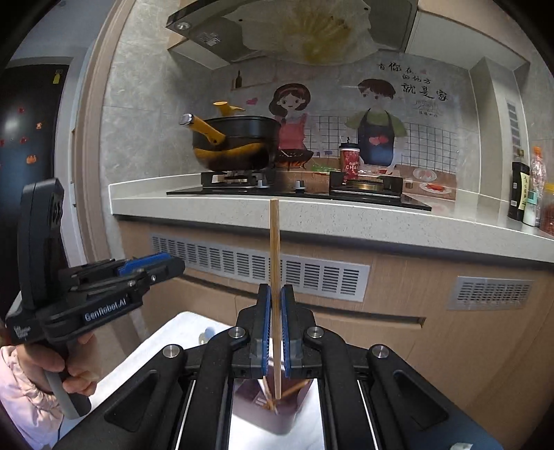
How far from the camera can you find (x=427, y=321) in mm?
335

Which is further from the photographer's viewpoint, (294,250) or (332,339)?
(294,250)

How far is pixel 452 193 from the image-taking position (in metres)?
0.67

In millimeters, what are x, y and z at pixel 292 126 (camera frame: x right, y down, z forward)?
(74, -486, 866)

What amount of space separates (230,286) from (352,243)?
0.958ft

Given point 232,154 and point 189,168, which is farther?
point 189,168

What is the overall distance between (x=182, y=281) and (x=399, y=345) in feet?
1.91

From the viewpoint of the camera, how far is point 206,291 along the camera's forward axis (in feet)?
1.73

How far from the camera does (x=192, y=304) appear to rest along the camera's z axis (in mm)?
564

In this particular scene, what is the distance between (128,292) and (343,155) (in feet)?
2.69

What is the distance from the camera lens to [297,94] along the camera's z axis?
0.81m

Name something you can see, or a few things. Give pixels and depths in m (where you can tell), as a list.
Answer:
- counter (312, 215): 0.347 m
- dark utensil holder (277, 408)

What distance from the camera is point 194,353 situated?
71 millimetres

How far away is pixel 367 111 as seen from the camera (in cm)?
73.0

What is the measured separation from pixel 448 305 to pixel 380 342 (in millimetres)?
169

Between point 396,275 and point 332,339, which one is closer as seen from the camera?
point 332,339

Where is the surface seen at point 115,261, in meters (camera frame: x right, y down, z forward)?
(-0.165, 0.028, 0.173)

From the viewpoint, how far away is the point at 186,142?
0.89 meters
